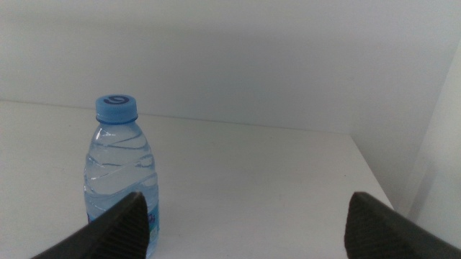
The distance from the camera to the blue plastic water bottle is 27.3cm.
